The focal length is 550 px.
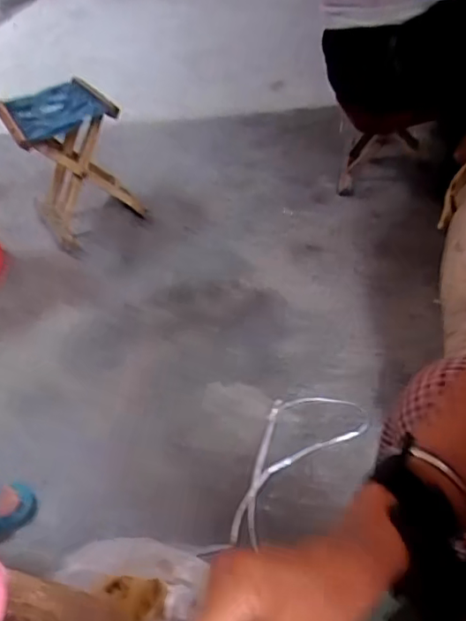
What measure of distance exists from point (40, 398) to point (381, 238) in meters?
0.85

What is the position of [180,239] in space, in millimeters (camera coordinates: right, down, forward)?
(-130, -176, 1383)

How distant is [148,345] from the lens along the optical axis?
3.683 feet

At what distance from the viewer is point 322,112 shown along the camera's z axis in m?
1.89

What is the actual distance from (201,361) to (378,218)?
62.2 centimetres

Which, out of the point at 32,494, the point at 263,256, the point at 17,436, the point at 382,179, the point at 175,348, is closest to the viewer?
the point at 32,494

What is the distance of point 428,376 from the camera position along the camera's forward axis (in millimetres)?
426

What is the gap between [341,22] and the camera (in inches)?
49.39

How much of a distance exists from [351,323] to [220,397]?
31.0 cm

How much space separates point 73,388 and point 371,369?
572 mm

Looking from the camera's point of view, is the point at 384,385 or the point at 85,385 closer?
the point at 384,385

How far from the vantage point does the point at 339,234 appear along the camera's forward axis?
1.32 m

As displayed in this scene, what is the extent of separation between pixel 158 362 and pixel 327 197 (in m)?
0.68

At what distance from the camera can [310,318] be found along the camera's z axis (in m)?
1.15

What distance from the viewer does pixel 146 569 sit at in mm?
710

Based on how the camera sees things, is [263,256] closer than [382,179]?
Yes

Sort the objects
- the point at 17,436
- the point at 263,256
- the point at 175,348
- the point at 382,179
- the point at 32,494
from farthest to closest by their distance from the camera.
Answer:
the point at 382,179, the point at 263,256, the point at 175,348, the point at 17,436, the point at 32,494

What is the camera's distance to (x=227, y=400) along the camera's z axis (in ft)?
3.29

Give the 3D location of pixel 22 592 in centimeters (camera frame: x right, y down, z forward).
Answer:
(-13.3, 17.9, 34.6)

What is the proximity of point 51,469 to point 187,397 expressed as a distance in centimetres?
26.4

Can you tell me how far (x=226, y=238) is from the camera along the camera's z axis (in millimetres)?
1392

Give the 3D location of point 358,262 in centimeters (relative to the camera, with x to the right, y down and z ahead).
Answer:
(29.0, -10.9, 125.1)

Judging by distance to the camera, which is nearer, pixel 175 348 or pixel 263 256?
pixel 175 348
